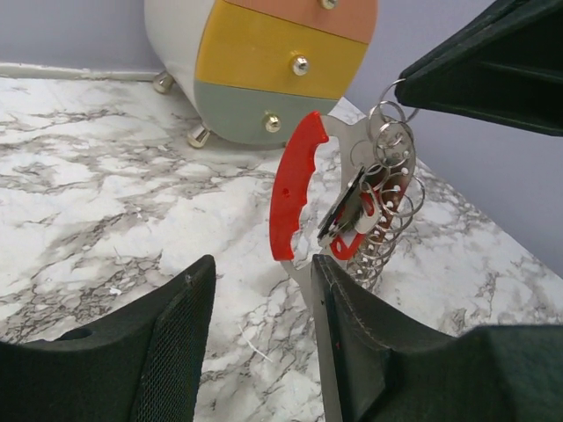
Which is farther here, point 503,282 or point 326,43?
point 503,282

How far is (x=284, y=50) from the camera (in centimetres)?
41.3

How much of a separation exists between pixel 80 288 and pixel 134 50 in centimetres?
38.3

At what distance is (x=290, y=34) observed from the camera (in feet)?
1.32

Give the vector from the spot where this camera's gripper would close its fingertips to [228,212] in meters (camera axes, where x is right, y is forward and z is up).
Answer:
(-0.050, 0.261, 0.019)

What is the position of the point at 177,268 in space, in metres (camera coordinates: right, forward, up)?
(-0.090, 0.330, -0.050)

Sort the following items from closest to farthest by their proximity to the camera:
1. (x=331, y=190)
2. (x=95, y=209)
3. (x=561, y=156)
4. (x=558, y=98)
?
1. (x=558, y=98)
2. (x=95, y=209)
3. (x=331, y=190)
4. (x=561, y=156)

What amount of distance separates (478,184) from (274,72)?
511 mm

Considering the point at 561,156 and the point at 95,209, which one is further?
the point at 561,156

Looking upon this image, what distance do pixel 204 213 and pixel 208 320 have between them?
0.27 m

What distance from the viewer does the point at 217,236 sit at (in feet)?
1.24

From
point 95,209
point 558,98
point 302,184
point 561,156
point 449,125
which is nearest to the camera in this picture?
point 558,98

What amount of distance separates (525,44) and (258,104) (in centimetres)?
31.6

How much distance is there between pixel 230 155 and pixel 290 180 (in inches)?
10.63

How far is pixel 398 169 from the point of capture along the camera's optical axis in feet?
0.60

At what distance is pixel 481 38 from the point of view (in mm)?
166

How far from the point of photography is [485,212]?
74.2cm

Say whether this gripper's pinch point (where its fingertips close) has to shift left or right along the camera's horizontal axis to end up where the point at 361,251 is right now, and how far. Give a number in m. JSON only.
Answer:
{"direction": "right", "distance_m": 0.050}

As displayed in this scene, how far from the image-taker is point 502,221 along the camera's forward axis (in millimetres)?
723

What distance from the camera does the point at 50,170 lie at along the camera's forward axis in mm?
349

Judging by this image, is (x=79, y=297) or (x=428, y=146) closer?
(x=79, y=297)

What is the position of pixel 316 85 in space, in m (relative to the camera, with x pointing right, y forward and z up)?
(0.043, 0.476, 0.156)

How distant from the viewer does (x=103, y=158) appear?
1.280 feet

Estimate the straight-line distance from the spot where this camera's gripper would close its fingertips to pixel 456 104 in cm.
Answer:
12.0

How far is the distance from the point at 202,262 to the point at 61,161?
11.86 inches

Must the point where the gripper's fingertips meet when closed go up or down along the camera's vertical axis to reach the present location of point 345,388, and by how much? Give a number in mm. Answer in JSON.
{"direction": "down", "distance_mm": 18}

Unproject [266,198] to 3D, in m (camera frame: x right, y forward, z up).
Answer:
(-0.017, 0.456, 0.015)
